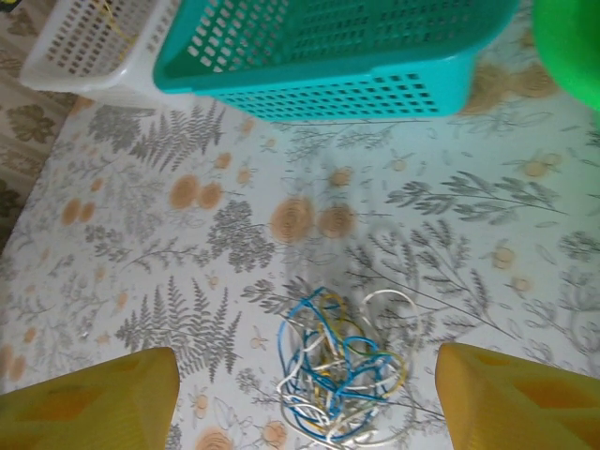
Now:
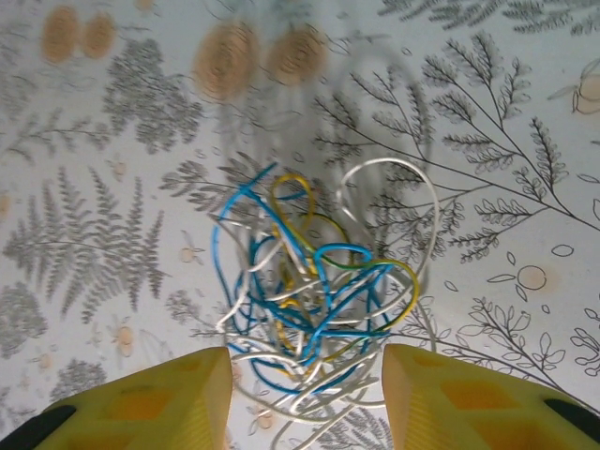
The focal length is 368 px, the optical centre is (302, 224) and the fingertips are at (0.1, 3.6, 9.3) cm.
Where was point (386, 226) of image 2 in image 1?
[388, 329]
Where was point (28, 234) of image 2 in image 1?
[138, 322]
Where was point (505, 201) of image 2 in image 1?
[459, 317]
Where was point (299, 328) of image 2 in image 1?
[330, 389]
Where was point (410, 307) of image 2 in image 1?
[400, 382]
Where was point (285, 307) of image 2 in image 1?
[322, 375]
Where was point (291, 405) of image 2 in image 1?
[321, 448]
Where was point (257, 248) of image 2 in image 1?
[307, 338]
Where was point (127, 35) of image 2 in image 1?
[230, 197]
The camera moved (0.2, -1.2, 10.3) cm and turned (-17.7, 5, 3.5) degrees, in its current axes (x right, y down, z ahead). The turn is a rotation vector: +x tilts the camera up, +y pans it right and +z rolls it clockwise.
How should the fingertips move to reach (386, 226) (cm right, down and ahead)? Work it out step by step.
Same point in image 1: (388, 329)
Lens distortion: small
Without the rotation = (388, 329) rotated by (17.7, -5, -3.5) degrees = (355, 208)
Disparity in x = 355 - 386 = -31 px
Pixels from centre = 355 - 302 = 53 px
Depth = (focal length * move right - pixels from centre * move ahead) / disparity = (368 * 0.2 - 53 * 10.3) / (-31) = (73.6 - 545.9) / (-31) = -472.3 / (-31) = 15.2 cm
Right of the camera = (x - centre x) * depth / focal length = (386 - 302) * 15.2 / 368 = 3.5 cm
Down from the camera = (y - centre y) * depth / focal length = (226 - 224) * 15.2 / 368 = 0.1 cm
From the fingertips = (right, down, depth) - fingertips = (3.5, 0.1, 15.2) - (0.1, 3.6, 9.3) = (3.4, -3.5, 5.9) cm
If I closed now, would that point be between the fingertips? no
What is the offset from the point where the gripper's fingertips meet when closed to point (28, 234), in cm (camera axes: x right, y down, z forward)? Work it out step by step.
Same point in image 1: (138, 322)
Lens distortion: small
Without the rotation = (138, 322) rotated by (17.7, -5, -3.5) degrees = (108, 218)
Disparity in x = 108 - 28 = 80 px
Pixels from centre = 108 - 302 = -194 px
Depth = (focal length * move right - pixels from centre * move ahead) / disparity = (368 * 0.2 - (-194) * 10.3) / 80 = (73.6 - (-1998.2)) / 80 = 2071.8 / 80 = 25.9 cm
Right of the camera ≈ -19.6 cm
Down from the camera ≈ 0.7 cm
From the fingertips = (right, down, depth) - fingertips = (-19.6, 0.7, 25.9) - (0.1, 3.6, 9.3) = (-19.7, -2.9, 16.6) cm
If I closed now, would that point be between the fingertips? no
